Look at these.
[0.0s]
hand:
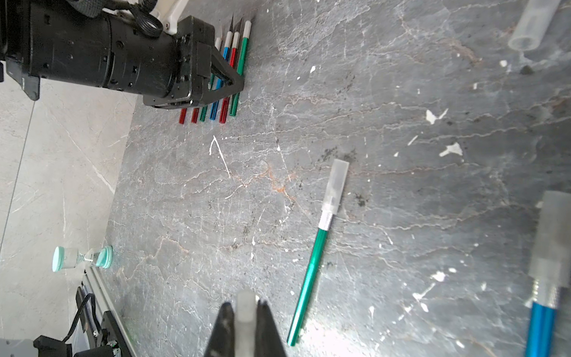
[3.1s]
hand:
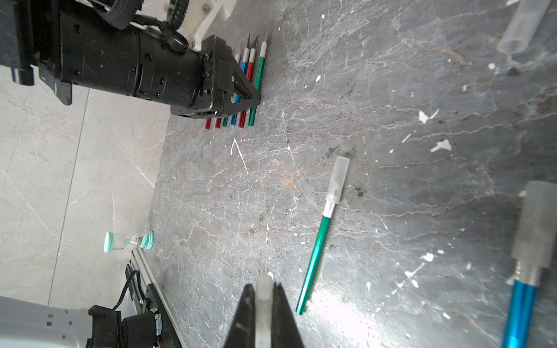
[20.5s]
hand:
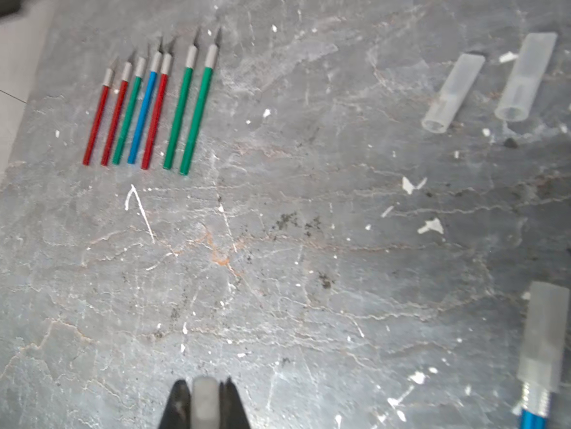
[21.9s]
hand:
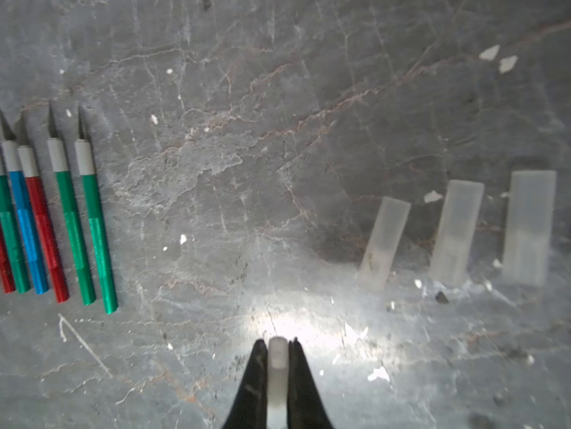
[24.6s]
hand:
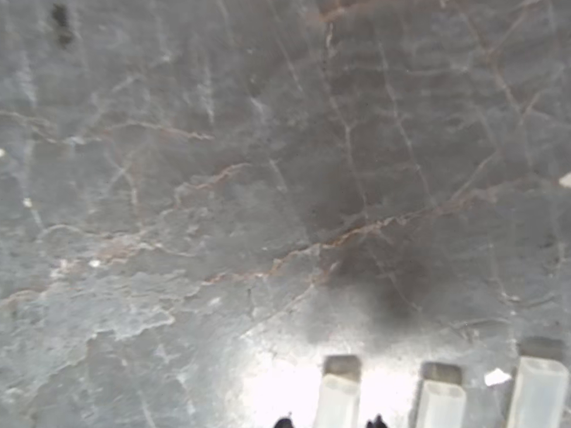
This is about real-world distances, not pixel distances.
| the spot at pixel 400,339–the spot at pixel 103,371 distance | 9.1 centimeters |
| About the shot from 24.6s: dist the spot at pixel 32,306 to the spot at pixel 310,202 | 9.0 centimeters |
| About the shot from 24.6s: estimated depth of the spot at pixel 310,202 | 10.1 centimeters |
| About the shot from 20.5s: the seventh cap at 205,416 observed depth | 8.2 centimeters |
